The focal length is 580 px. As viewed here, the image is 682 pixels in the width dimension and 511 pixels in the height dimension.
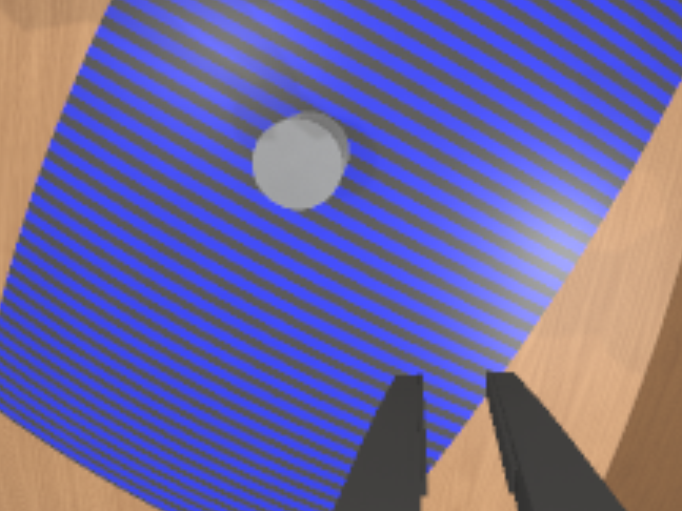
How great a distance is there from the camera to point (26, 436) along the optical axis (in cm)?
36.3

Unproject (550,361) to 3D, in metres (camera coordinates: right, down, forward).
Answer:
(0.117, 0.063, 0.310)

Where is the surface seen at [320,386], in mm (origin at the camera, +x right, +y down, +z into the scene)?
(-12, 75, 323)

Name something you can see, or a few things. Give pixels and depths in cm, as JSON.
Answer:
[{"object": "cylinder", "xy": [301, 159], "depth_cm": 24.1}]

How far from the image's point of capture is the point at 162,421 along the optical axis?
342mm

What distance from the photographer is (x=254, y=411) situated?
1.091 feet

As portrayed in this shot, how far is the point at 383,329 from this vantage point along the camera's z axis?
1.014 ft

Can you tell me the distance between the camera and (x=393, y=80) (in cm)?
26.8

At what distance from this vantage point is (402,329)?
308 mm

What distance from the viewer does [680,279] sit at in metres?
1.13

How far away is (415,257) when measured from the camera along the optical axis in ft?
0.97
